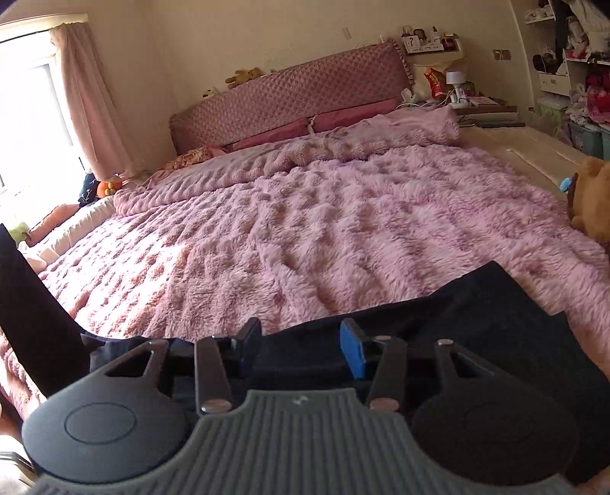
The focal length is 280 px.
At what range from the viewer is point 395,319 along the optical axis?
0.242 metres

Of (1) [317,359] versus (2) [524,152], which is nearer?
(1) [317,359]

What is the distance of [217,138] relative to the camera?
210.8 cm

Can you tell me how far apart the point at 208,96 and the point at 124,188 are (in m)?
1.158

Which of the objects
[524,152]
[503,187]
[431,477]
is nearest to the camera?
[431,477]

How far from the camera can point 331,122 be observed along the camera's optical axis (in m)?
1.665

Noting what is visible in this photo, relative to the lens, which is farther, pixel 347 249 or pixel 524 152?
pixel 524 152

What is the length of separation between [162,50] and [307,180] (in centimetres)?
253.9

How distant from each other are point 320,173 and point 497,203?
20.39 inches

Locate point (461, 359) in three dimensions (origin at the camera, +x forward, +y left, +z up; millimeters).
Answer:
(74, -49, -31)

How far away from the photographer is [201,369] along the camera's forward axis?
7.0 cm

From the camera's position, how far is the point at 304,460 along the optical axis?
1.65 inches

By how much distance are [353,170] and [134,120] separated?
6.627 ft

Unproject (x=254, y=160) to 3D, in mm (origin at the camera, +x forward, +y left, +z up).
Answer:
(1013, 174, 362)

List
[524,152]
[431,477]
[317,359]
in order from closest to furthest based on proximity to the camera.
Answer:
[431,477]
[317,359]
[524,152]

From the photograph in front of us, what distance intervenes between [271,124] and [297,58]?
64.9 cm

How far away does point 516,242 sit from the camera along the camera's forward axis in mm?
242

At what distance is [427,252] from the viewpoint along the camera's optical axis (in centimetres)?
31.7

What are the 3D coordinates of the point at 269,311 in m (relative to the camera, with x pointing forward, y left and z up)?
(0.342, 0.038, -0.065)

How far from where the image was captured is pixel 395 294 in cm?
29.6

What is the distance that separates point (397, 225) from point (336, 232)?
98 mm

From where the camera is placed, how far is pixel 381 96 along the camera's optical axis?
5.436 ft

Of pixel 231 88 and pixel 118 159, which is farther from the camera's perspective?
pixel 231 88
